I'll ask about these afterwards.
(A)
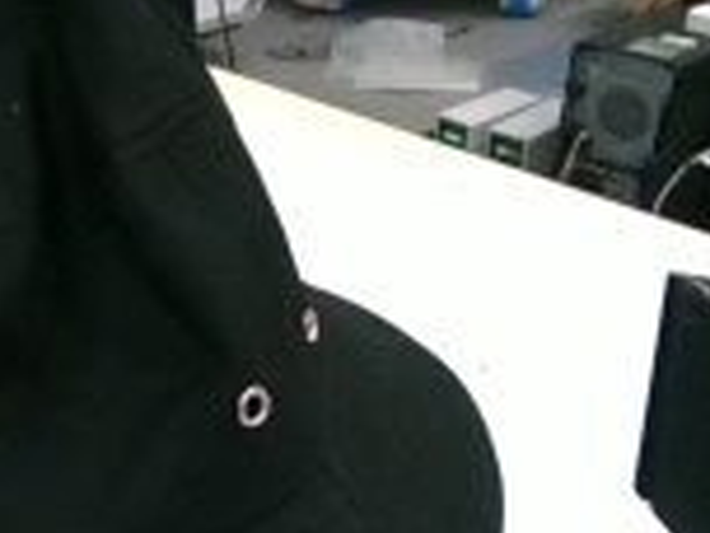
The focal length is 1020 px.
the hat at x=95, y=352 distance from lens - 8.8 inches
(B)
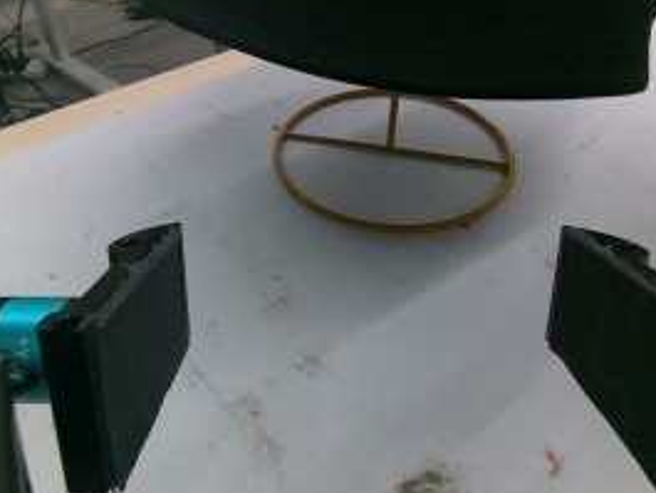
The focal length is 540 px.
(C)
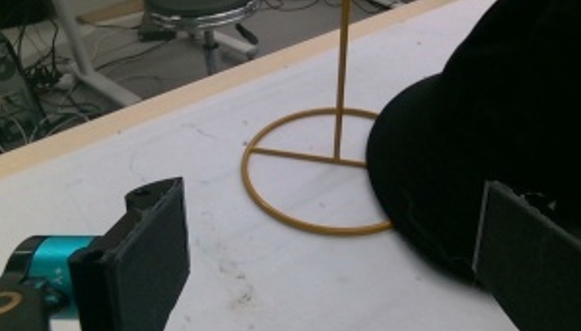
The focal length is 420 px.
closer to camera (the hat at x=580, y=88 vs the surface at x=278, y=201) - the hat at x=580, y=88
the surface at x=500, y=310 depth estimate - 9.7 inches
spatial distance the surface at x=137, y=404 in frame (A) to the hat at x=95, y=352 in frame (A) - 0.7 inches
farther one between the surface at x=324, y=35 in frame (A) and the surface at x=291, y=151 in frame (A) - the surface at x=324, y=35 in frame (A)
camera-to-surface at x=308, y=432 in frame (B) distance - 9.1 inches
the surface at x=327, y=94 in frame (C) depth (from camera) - 17.6 inches
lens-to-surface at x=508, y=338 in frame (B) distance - 10.4 inches
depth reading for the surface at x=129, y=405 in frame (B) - 3.0 inches
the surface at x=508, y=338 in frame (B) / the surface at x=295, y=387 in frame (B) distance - 4.2 inches
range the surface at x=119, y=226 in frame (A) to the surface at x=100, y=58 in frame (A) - 1.5 inches
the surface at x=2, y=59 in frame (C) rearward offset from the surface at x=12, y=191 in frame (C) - 41.5 inches
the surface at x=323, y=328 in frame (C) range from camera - 9.5 inches
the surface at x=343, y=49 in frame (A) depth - 107.5 inches
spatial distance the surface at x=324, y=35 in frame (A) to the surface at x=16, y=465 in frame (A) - 107.3 inches
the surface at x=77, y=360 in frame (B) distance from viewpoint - 2.7 inches
